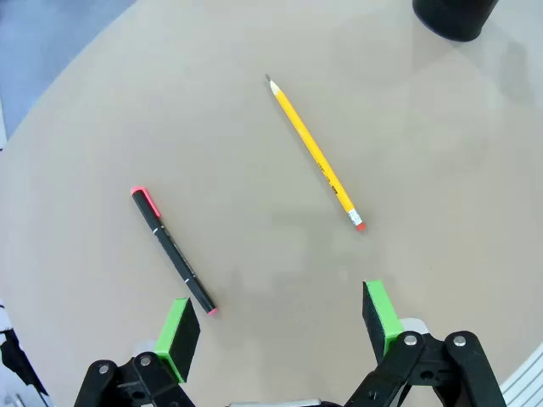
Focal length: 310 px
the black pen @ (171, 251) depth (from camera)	255 millimeters
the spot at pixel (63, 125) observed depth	307 millimeters
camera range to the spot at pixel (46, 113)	317 millimeters
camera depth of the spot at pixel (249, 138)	264 millimeters
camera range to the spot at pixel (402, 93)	246 millimeters
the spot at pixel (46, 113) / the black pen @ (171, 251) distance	276 millimeters
